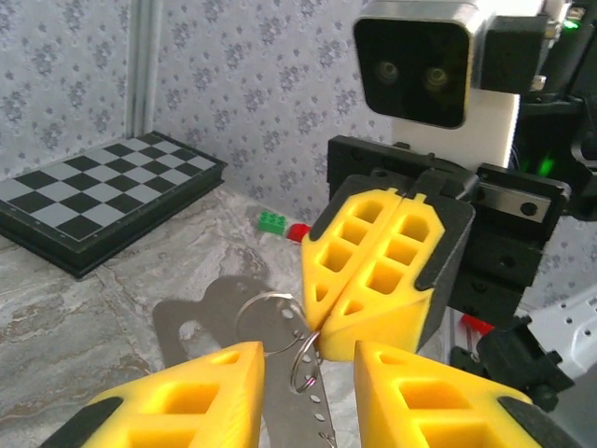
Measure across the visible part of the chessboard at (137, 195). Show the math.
True size ≈ 36.7 cm
Opposite edges: (12, 239), (225, 165)
Size in pixels = sqrt((225 - 12)^2 + (239 - 165)^2) = 225 px
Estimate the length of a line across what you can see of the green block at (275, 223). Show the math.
True size ≈ 4.7 cm
Opposite edges: (260, 220), (285, 226)
Size in pixels = sqrt((285 - 260)^2 + (226 - 220)^2) = 26 px
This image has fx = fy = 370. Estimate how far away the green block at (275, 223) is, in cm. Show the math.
Distance = focal length * true size / size in pixels = 370 * 4.7 / 26 = 66.9 cm
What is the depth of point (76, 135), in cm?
69.3
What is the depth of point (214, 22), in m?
0.677
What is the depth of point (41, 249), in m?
0.466
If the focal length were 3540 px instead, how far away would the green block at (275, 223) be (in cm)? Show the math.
Distance = focal length * true size / size in pixels = 3540 * 4.7 / 26 = 639.9 cm
